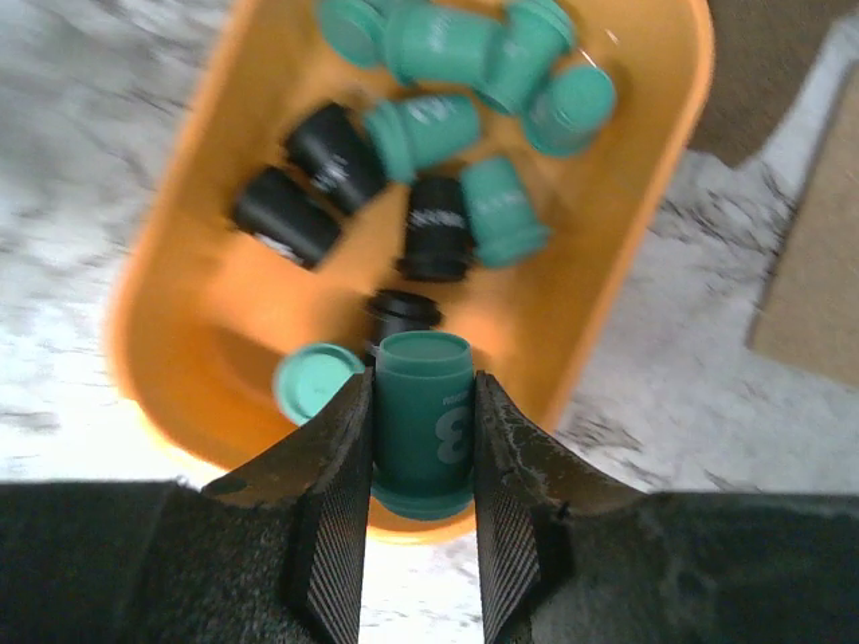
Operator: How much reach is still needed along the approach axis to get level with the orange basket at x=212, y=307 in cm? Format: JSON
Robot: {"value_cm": 8}
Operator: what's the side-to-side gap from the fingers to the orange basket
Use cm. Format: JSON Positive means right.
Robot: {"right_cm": -9}
